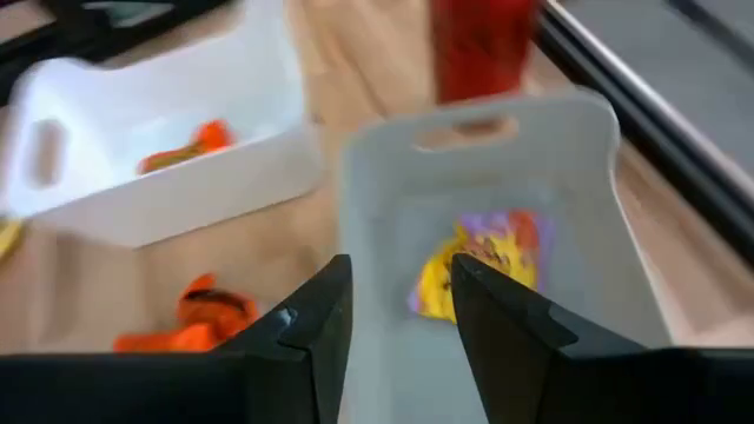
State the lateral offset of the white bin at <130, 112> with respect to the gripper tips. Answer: 22.2 cm left, approximately.
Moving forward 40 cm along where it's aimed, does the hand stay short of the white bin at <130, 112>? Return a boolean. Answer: False
